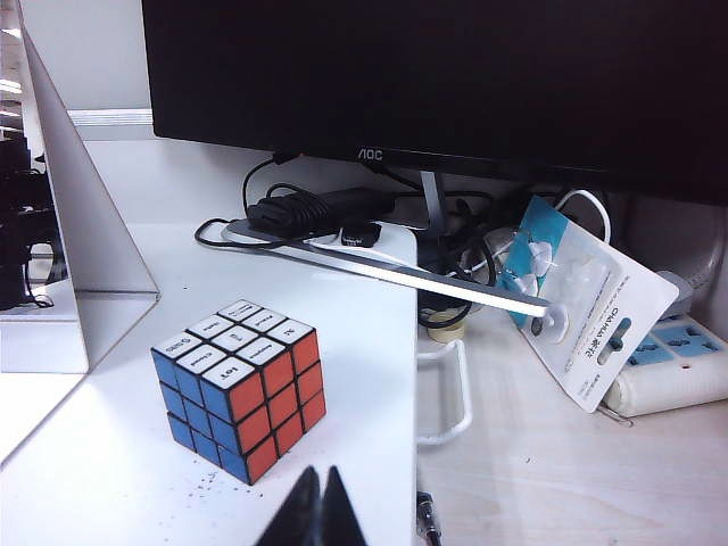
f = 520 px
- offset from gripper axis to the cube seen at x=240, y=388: 4.8 centimetres to the left, 7.6 centimetres down
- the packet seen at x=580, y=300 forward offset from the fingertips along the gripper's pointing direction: 25.2 centimetres
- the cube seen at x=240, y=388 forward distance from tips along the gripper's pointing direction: 9.9 centimetres
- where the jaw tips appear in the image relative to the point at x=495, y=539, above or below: above
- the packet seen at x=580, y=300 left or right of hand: right
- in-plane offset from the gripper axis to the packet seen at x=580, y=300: 15.7 centimetres to the right, 13.4 centimetres down
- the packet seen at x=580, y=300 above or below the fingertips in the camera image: above
